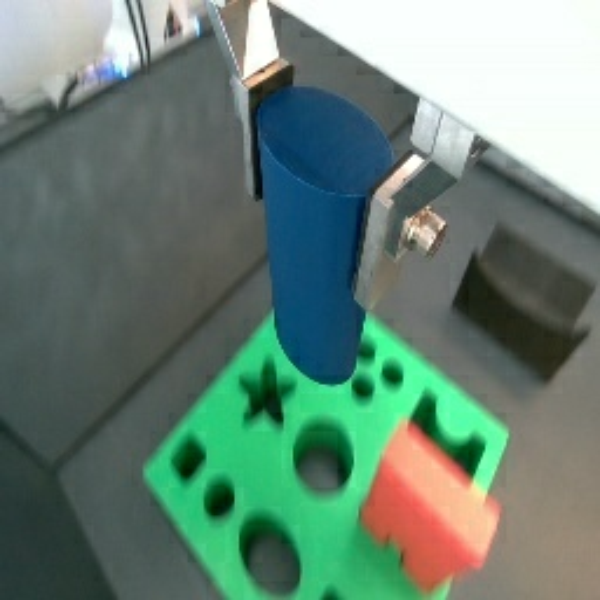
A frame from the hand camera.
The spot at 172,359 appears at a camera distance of 16.6 inches.
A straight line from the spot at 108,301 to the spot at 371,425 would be 11.2 inches long.
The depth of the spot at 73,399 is 14.6 inches.
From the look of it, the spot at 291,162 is 4.8 inches from the camera.
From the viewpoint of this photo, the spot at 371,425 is 13.0 inches away.
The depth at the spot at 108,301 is 15.2 inches.
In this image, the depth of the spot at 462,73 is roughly 2.6 inches.
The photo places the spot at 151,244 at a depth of 16.1 inches.
